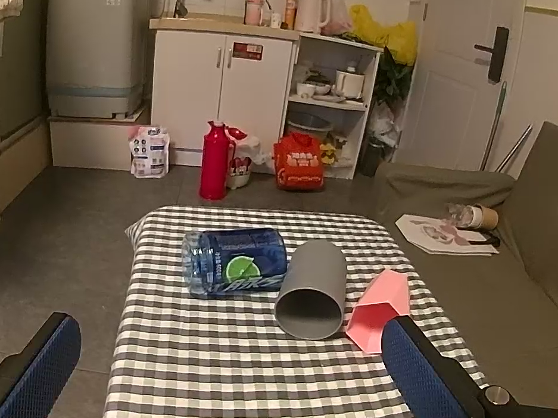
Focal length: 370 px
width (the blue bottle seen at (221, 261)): 7.1 centimetres
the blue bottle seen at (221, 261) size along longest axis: 11.5 centimetres
